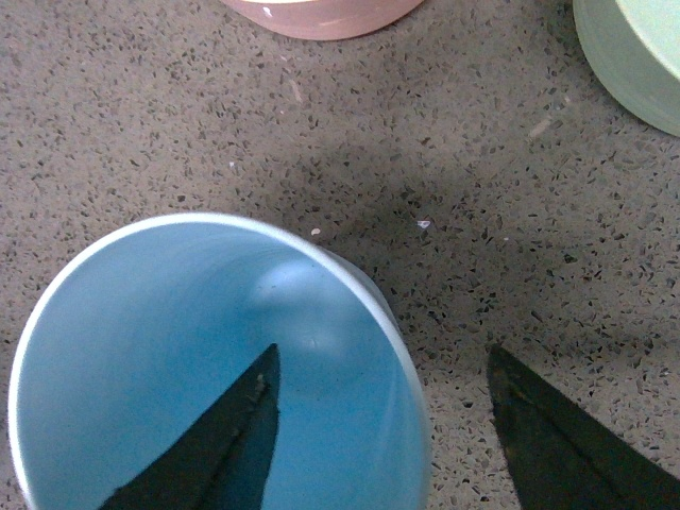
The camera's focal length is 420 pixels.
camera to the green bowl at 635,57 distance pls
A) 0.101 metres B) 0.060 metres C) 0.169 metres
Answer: A
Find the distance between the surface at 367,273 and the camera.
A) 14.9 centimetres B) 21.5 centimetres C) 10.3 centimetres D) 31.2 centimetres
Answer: A
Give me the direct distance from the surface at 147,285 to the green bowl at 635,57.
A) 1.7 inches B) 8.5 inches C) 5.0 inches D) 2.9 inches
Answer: C
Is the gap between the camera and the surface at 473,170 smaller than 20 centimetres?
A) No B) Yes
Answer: B
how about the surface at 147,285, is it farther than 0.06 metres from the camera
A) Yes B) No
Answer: A
